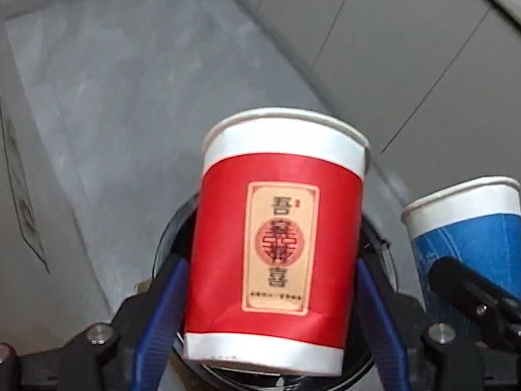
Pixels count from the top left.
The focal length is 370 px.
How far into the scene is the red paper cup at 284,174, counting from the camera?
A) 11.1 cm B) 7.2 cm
A) 11.1 cm
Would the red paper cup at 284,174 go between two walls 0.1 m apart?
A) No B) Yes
B) Yes
